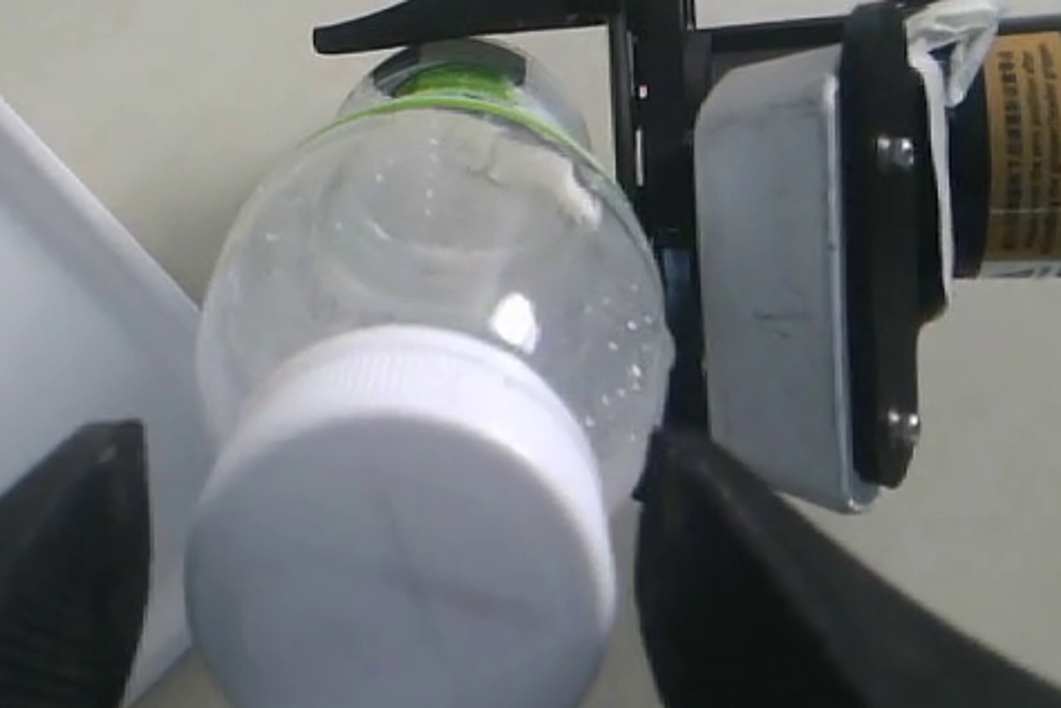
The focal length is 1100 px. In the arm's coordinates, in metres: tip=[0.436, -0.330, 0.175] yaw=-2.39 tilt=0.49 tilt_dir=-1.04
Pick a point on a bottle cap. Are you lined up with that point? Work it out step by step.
Bottle cap: pixel (399, 594)
Spot straight below the gripper: (410, 508)
Gap right in the picture: about -0.004 m
Gap up in the picture: about -0.003 m
Picture right, in the arm's axes = (cos(yaw), sin(yaw)) = (cos(-2.39), sin(-2.39)) = (-0.731, -0.683)
Picture up, in the arm's axes = (-sin(yaw), cos(yaw)) = (0.683, -0.731)
Move = gap right * picture right + gap up * picture up = -0.004 * (-0.731, -0.683) + (-0.003) * (0.683, -0.731) = (0.001, 0.005) m
Target = tip + move = (0.436, -0.330) + (0.001, 0.005) = (0.437, -0.325) m
Length of the move = sqrt(0.001^2 + 0.005^2) = 0.005 m
Lined up (within 0.02 m)? 0.005 < 0.02, so yes
